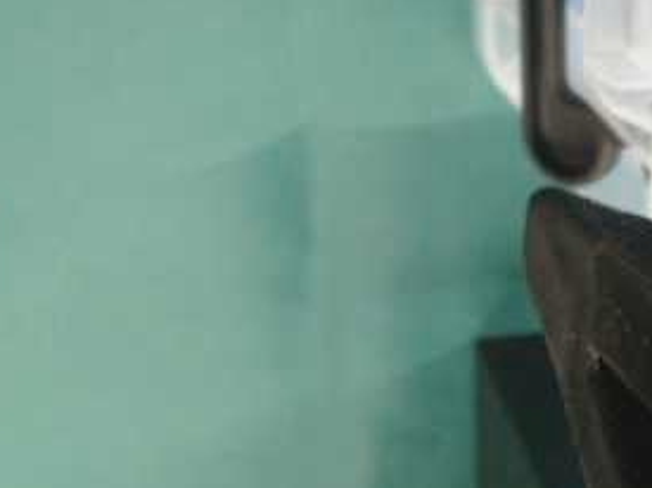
(1) distance camera the spot at 285,448
Tell me briefly.
Solution: 17.8 inches.
(2) How much distance separates the camera from the spot at 39,401? Tell me briefly.
Solution: Roughly 17.0 inches.
(3) i need the depth for the spot at 491,482
Tell me briefly.
Solution: It's about 17.4 inches away.
(4) Range to the spot at 302,434? Tell me briefly.
Solution: Its depth is about 17.7 inches.
